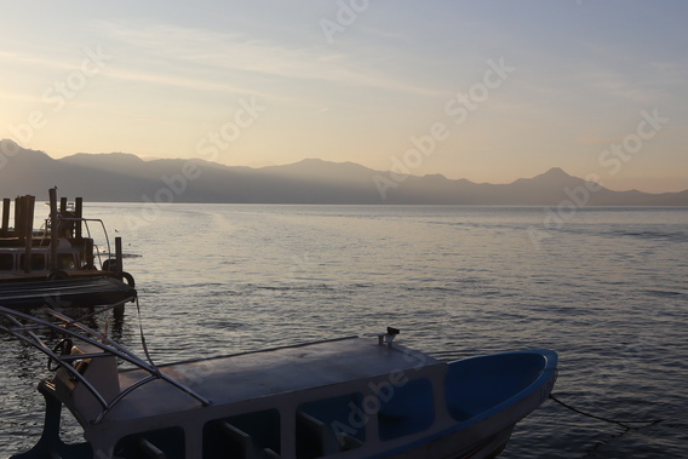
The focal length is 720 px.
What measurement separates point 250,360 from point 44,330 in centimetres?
2014

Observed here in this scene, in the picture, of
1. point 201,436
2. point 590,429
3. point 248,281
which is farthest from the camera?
point 248,281

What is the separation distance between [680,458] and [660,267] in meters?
55.1

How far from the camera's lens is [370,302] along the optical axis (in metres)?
44.7

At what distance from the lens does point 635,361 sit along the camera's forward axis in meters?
28.1

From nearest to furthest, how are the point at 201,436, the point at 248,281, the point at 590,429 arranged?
the point at 201,436 < the point at 590,429 < the point at 248,281

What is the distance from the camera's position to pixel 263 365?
41.2ft

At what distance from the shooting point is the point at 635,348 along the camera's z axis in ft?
101

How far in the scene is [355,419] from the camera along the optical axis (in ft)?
43.7

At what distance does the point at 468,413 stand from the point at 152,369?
723 cm

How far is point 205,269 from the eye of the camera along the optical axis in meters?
65.1

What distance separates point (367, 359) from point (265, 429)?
2087 millimetres

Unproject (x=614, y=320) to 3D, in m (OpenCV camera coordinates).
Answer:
(13.55, 4.50, 37.73)

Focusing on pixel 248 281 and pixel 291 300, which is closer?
pixel 291 300

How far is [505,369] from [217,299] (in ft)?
101

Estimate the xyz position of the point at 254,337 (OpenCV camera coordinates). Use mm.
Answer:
(-4008, 4789, 32746)

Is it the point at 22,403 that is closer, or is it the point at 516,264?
the point at 22,403

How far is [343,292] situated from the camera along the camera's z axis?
49395 mm

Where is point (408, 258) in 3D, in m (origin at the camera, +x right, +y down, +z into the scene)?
(6.77, 3.00, 77.55)

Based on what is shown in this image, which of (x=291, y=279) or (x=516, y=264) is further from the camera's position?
(x=516, y=264)

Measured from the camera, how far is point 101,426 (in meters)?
9.82

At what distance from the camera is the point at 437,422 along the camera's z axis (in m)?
12.9

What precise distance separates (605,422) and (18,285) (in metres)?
26.2
